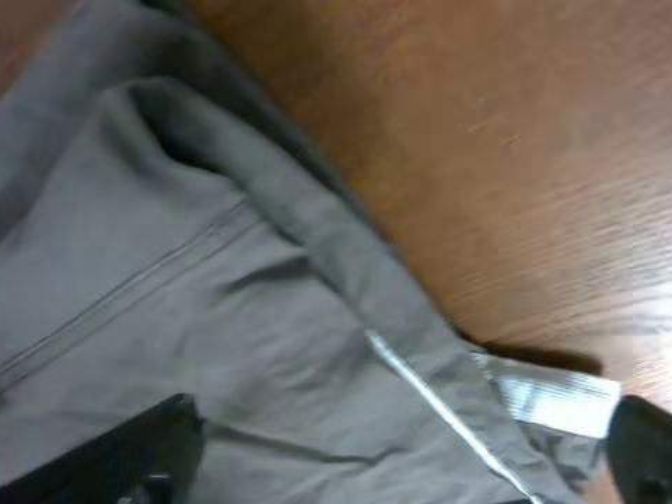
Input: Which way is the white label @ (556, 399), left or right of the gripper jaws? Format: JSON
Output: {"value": "right"}
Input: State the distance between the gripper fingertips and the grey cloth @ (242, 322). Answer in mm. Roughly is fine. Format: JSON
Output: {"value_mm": 130}
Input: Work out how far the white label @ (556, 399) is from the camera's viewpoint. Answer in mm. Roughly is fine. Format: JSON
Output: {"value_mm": 201}
